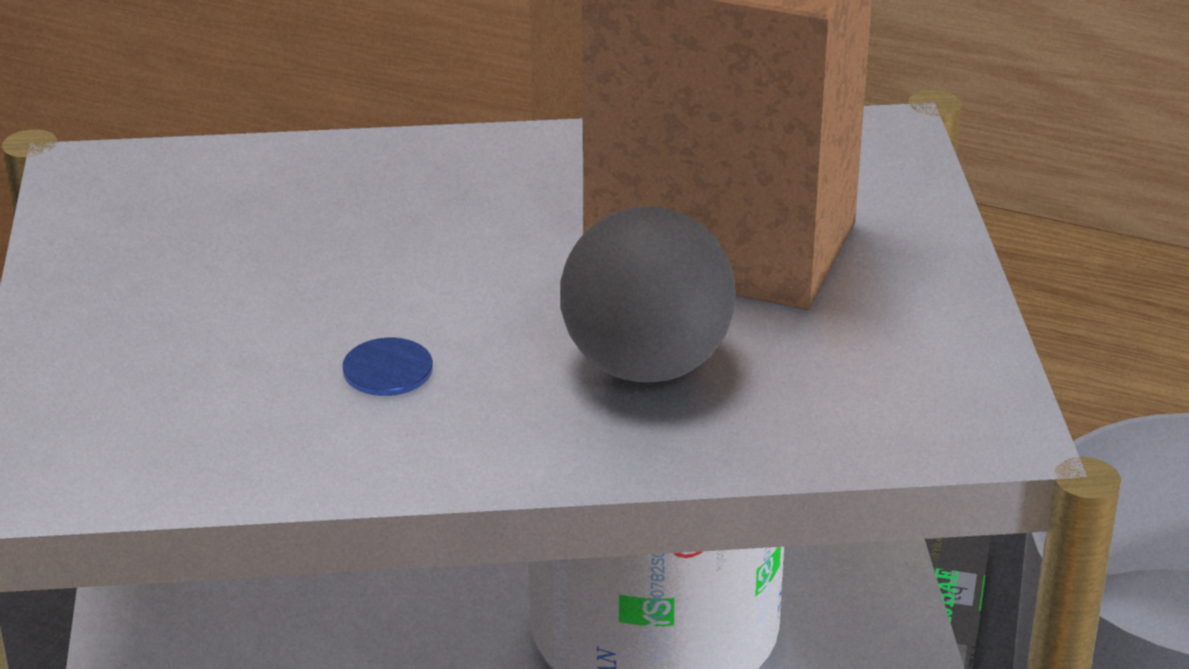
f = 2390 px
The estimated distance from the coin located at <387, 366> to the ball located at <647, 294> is 72 mm.
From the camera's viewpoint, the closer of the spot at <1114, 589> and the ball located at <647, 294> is the ball located at <647, 294>.
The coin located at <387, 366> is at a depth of 590 mm.
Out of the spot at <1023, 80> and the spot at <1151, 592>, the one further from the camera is the spot at <1023, 80>.
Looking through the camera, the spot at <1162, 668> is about 991 mm away.
